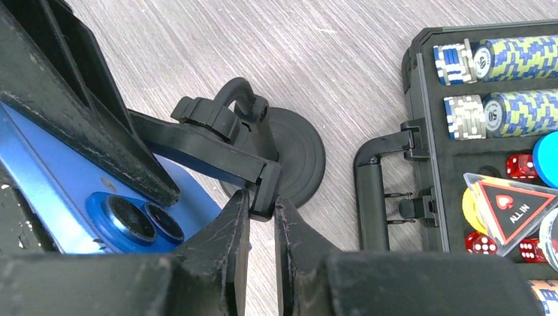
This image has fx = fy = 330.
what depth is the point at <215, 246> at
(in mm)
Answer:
roughly 85 mm
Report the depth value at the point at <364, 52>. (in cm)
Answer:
roughly 36.3 cm
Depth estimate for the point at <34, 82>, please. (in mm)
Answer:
roughly 79 mm
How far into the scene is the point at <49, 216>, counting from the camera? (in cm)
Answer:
roughly 6.7 cm
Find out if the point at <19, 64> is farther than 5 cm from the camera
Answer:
yes
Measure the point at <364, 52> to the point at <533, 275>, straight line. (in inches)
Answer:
roughly 10.1 in
